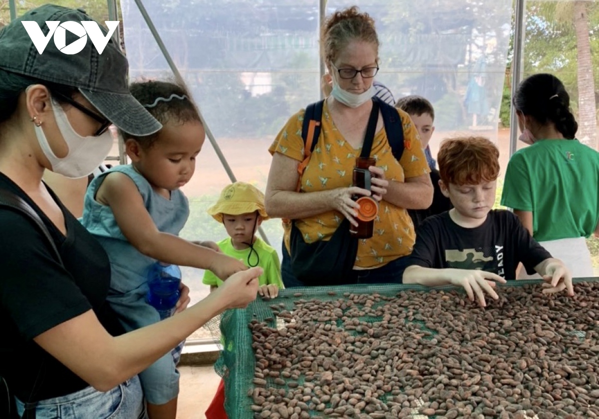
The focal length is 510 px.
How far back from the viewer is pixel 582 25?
3.81 metres

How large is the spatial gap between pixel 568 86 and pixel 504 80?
0.89m

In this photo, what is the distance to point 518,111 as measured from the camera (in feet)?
8.23

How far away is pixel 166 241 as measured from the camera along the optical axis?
146 cm

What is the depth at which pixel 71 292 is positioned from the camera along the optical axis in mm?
931

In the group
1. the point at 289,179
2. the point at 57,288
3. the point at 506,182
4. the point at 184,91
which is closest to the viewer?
the point at 57,288

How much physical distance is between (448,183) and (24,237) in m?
1.55

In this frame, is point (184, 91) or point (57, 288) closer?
point (57, 288)

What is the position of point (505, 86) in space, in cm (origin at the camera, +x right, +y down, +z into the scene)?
(149, -89, 367)

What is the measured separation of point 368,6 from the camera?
3.29 m

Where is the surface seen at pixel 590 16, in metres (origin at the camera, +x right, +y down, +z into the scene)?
(2.17, -1.44, 3.78)

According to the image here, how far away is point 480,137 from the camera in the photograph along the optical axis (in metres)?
2.12

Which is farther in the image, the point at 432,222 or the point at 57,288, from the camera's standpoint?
the point at 432,222

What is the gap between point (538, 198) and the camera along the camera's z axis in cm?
236

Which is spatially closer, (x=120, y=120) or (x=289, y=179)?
(x=120, y=120)

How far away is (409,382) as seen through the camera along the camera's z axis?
1.26 m

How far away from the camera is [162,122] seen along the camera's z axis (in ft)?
4.77

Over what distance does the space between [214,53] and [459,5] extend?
66.0 inches

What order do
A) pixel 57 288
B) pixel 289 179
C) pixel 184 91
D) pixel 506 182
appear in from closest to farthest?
1. pixel 57 288
2. pixel 184 91
3. pixel 289 179
4. pixel 506 182

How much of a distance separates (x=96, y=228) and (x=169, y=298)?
1.03 ft

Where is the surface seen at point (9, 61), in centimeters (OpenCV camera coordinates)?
(-54, -28, 95)

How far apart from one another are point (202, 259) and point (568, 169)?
5.89 ft

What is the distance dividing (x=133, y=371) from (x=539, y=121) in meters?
2.17
